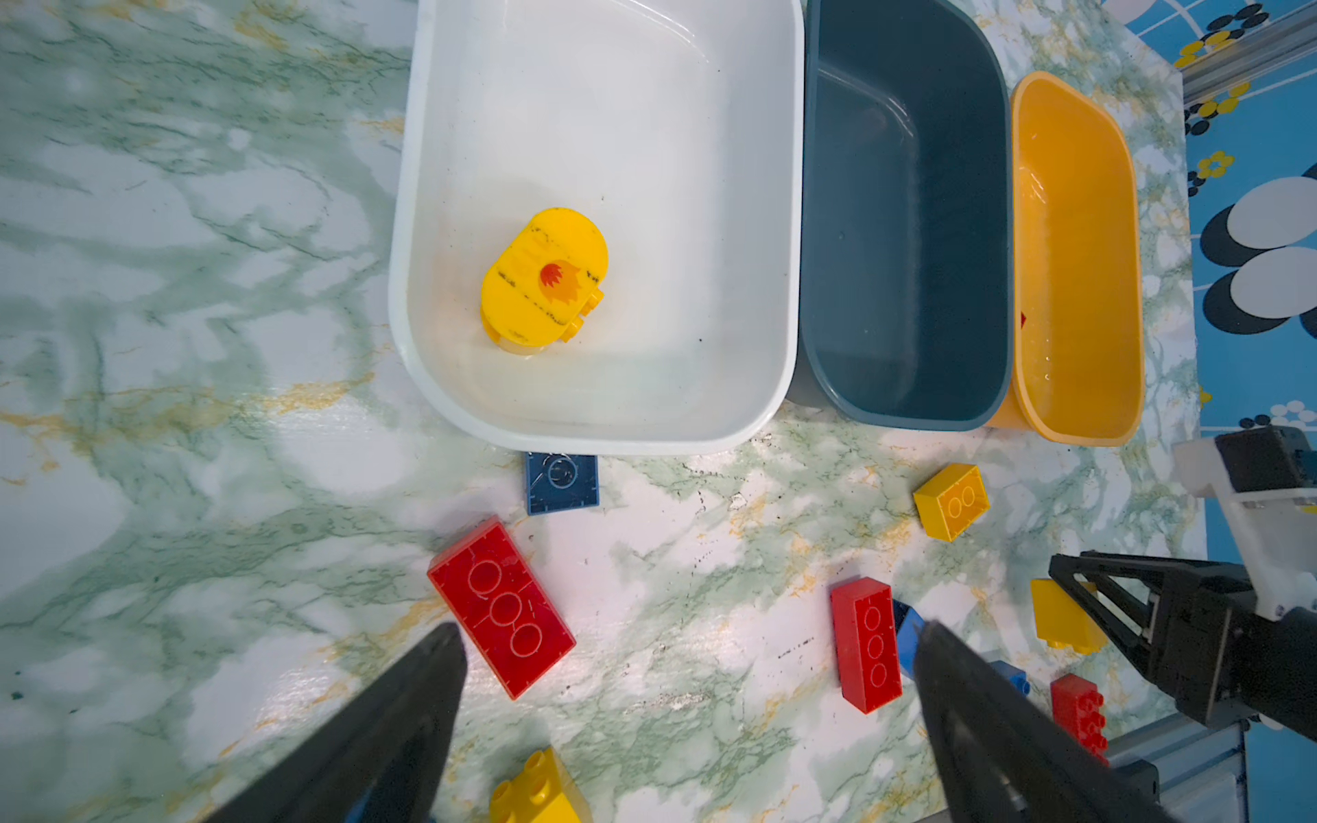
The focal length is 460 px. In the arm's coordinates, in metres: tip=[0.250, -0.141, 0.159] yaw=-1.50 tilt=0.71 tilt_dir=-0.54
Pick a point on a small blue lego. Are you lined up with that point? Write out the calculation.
Small blue lego: at (560, 475)
Where the gripper would land if lowered vertically: (547, 522)
Error right in the picture ≈ 0.002 m
Error up in the picture ≈ 0.023 m
Picture right, in the arm's axes = (cos(yaw), sin(yaw)) = (cos(-1.50), sin(-1.50)) = (0.071, -0.997)
Picture up, in the arm's axes = (-sin(yaw), cos(yaw)) = (0.997, 0.071)
Move = error right × picture right + error up × picture up = 0.002 × (0.071, -0.997) + 0.023 × (0.997, 0.071) = (0.023, 0.000) m
New position = tip + move = (0.250, -0.141) + (0.023, 0.000) = (0.273, -0.141) m
Length of the move = √(0.023² + 0.000²) = 0.023 m
Lined up (within 0.02 m)? 0.023 ≥ 0.02, so no
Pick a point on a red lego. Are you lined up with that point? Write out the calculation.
Red lego: at (487, 584)
Where the gripper would land if lowered vertically: (547, 522)
Error right in the picture ≈ -0.028 m
Error up in the picture ≈ -0.018 m
Picture right, in the arm's axes = (cos(yaw), sin(yaw)) = (cos(-1.50), sin(-1.50)) = (0.071, -0.997)
Picture up, in the arm's axes = (-sin(yaw), cos(yaw)) = (0.997, 0.071)
Move = error right × picture right + error up × picture up = -0.028 × (0.071, -0.997) + (-0.018) × (0.997, 0.071) = (-0.020, 0.027) m
New position = tip + move = (0.250, -0.141) + (-0.020, 0.027) = (0.230, -0.114) m
Length of the move = √((-0.020)² + 0.027²) = 0.034 m
Lined up (within 0.02 m)? 0.034 ≥ 0.02, so no
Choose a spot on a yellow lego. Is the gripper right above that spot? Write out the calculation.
Yellow lego: at (953, 504)
Where the gripper would land if lowered vertically: (547, 522)
Error right in the picture ≈ 0.268 m
Error up in the picture ≈ -0.008 m (measured in the arm's xy plane; from this camera angle, the point appears above the landing spot)
Picture right, in the arm's axes = (cos(yaw), sin(yaw)) = (cos(-1.50), sin(-1.50)) = (0.071, -0.997)
Picture up, in the arm's axes = (-sin(yaw), cos(yaw)) = (0.997, 0.071)
Move = error right × picture right + error up × picture up = 0.268 × (0.071, -0.997) + (-0.008) × (0.997, 0.071) = (0.011, -0.268) m
New position = tip + move = (0.250, -0.141) + (0.011, -0.268) = (0.261, -0.409) m
Length of the move = √(0.011² + (-0.268)²) = 0.268 m
Lined up (within 0.02 m)? 0.268 ≥ 0.02, so no
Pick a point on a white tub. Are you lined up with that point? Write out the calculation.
White tub: at (619, 110)
Where the gripper would land if lowered vertically: (547, 522)
Error right in the picture ≈ 0.033 m
Error up in the picture ≈ 0.206 m
Picture right, in the arm's axes = (cos(yaw), sin(yaw)) = (cos(-1.50), sin(-1.50)) = (0.071, -0.997)
Picture up, in the arm's axes = (-sin(yaw), cos(yaw)) = (0.997, 0.071)
Move = error right × picture right + error up × picture up = 0.033 × (0.071, -0.997) + 0.206 × (0.997, 0.071) = (0.208, -0.018) m
New position = tip + move = (0.250, -0.141) + (0.208, -0.018) = (0.458, -0.159) m
Length of the move = √(0.208² + (-0.018)²) = 0.209 m
Lined up (within 0.02 m)? 0.209 ≥ 0.02, so no
